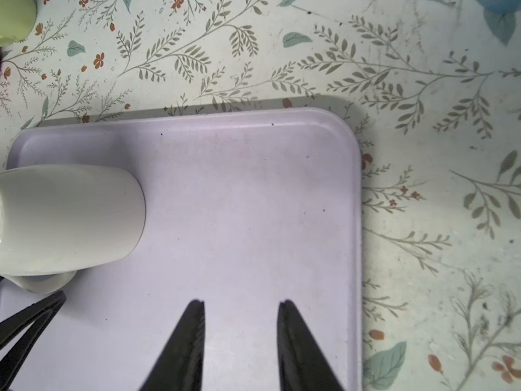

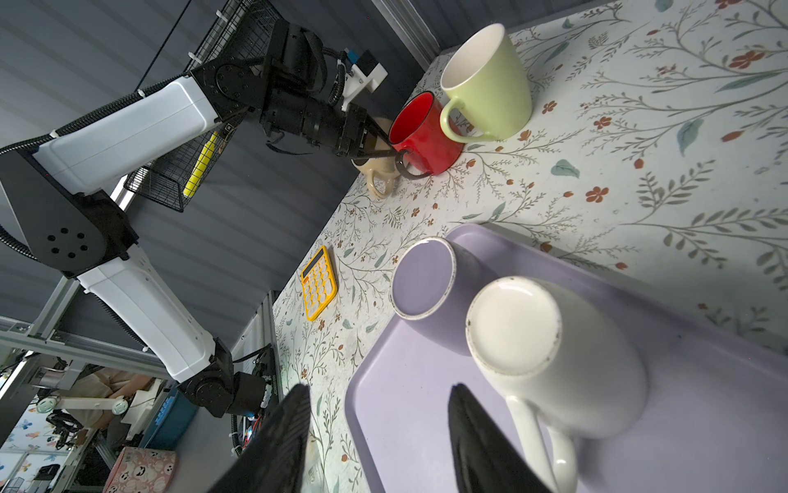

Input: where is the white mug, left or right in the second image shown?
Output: Right
